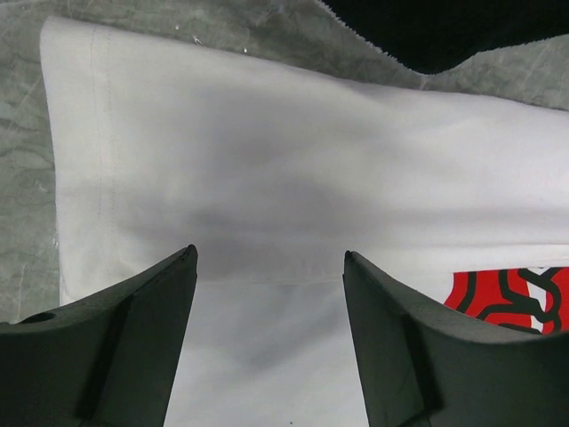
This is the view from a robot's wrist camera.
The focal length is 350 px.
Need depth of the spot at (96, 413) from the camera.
Approx. 75 mm.
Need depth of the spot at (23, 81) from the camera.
Approx. 151 mm.
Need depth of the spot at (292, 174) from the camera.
Approx. 185 mm.
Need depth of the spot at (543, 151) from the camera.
Approx. 214 mm.
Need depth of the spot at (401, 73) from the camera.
Approx. 185 mm.
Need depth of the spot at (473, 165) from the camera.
Approx. 206 mm.
